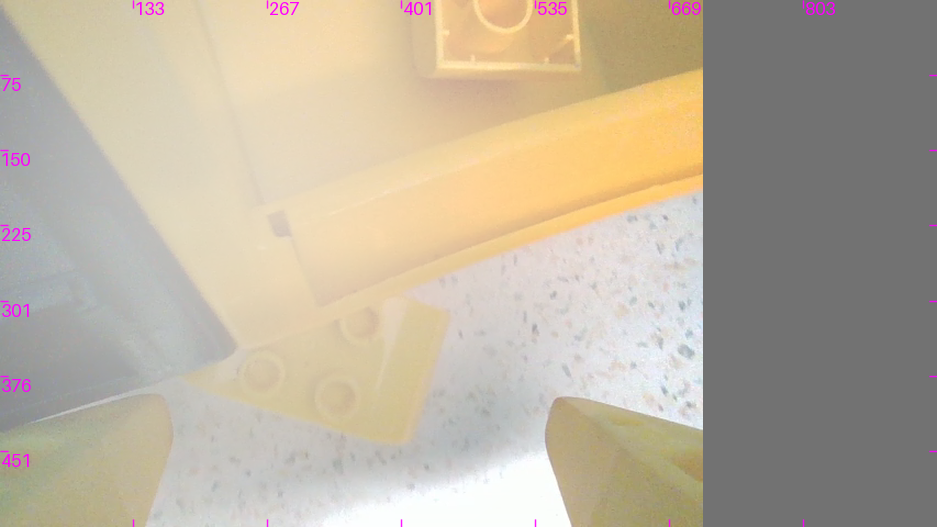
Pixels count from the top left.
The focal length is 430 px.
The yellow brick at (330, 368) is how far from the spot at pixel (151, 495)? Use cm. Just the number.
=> 4.5
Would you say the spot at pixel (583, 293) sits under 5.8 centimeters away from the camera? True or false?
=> False
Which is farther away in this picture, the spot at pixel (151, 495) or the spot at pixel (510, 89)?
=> spot at pixel (510, 89)
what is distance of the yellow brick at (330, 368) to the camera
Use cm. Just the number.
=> 9.0
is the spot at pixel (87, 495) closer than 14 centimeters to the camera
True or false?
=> True
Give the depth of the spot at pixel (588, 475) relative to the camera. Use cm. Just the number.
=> 7.8
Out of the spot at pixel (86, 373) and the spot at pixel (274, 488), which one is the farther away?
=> spot at pixel (274, 488)
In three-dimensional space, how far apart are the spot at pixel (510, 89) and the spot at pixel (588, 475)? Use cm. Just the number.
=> 9.3
